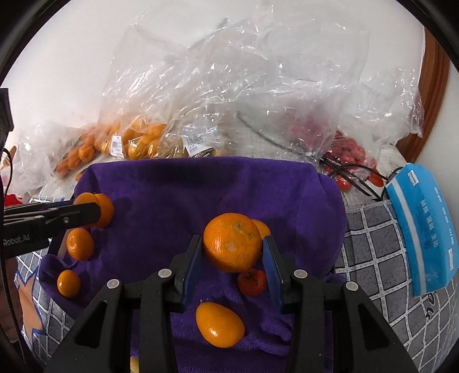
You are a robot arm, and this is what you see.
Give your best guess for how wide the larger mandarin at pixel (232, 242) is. 3.7 cm
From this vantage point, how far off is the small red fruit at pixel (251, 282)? The depth is 12.6 cm.
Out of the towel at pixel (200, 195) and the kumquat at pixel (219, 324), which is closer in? The nearer one is the kumquat.
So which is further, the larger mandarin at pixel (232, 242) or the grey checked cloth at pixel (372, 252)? I think the grey checked cloth.
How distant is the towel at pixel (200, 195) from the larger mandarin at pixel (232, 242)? Just about 10.3 cm.
